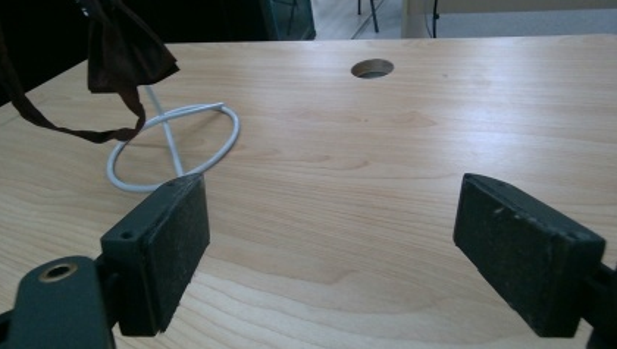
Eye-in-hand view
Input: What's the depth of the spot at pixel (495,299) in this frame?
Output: The spot at pixel (495,299) sits 0.166 meters from the camera.
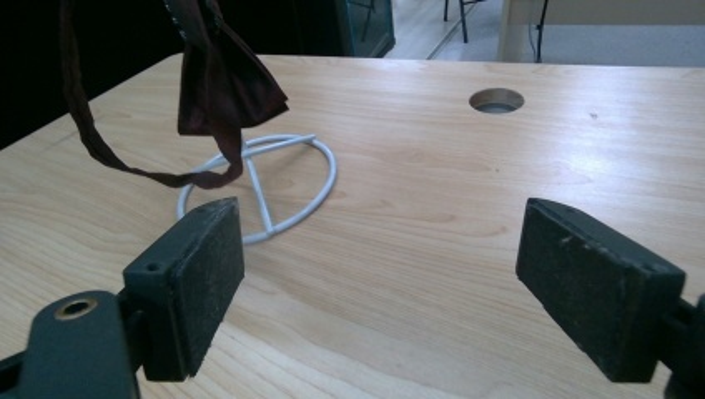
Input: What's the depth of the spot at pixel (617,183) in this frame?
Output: The spot at pixel (617,183) sits 0.243 meters from the camera.
